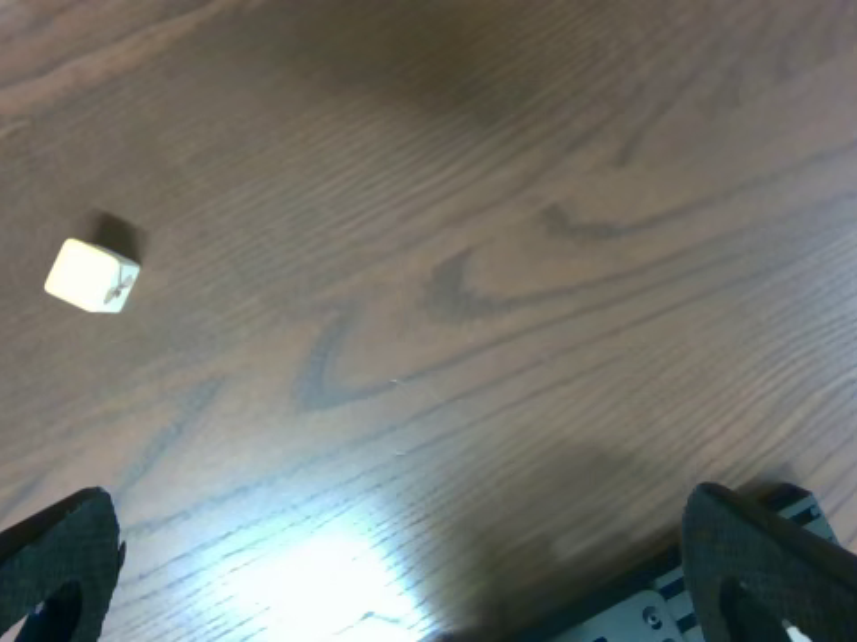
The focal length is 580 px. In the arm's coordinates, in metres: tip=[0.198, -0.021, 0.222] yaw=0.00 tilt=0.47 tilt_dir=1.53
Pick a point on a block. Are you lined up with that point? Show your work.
Block: at (93, 277)
Spot straight below the gripper: (383, 395)
Offset right in the image ~ -0.150 m
Offset up in the image ~ 0.062 m
Image right, in the arm's axes = (cos(yaw), sin(yaw)) = (cos(0.00), sin(0.00)) = (1.000, 0.000)
Image up, in the arm's axes = (-sin(yaw), cos(yaw)) = (0.000, 1.000)
Move = offset right * image right + offset up * image up = -0.150 * (1.000, 0.000) + 0.062 * (0.000, 1.000) = (-0.150, 0.062) m
Goal = tip + move = (0.198, -0.021) + (-0.150, 0.062) = (0.048, 0.041) m
Distance to move = sqrt((-0.150)**2 + 0.062**2) = 0.162 m
Lined up (within 0.02 m)? 0.162 >= 0.02, so no
